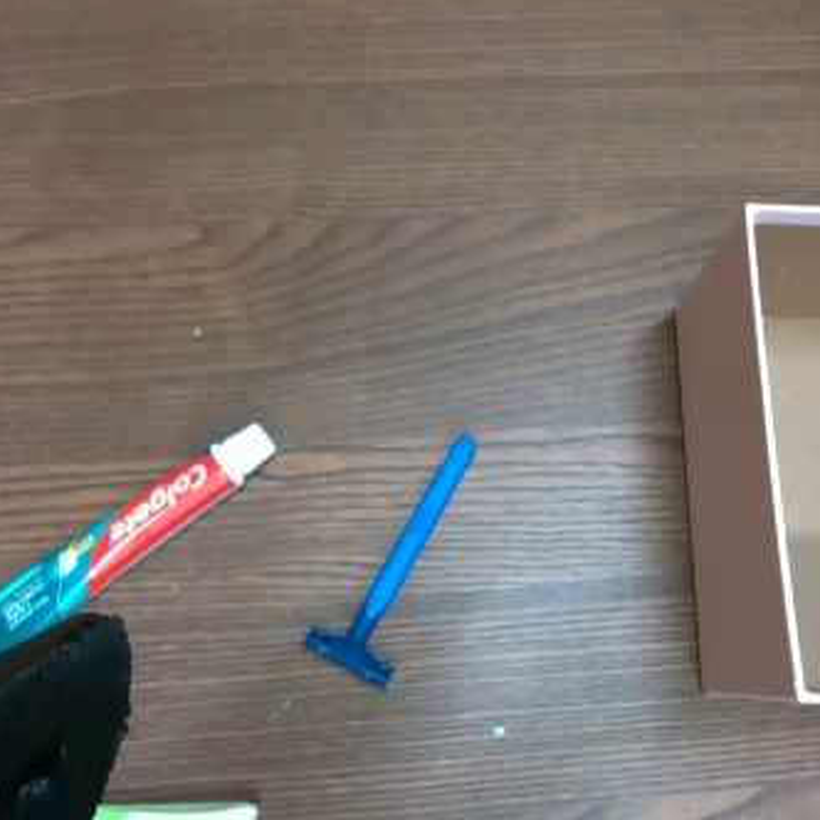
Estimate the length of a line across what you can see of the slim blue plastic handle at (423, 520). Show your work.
Real span ≈ 10.2 cm
Edges: (355, 641), (471, 438)
Apparent span = √((471 − 355)² + (641 − 438)²) = 234 px
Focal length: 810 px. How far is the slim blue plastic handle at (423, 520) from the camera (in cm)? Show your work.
Distance = focal length × real span ÷ apparent span = 810 × 10.2 ÷ 234 = 35.3 cm
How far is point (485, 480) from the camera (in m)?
0.379
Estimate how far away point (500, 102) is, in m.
0.455
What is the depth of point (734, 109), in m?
0.465
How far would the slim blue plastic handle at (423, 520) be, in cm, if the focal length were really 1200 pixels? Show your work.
Distance = focal length × real span ÷ apparent span = 1200 × 10.2 ÷ 234 = 52.3 cm
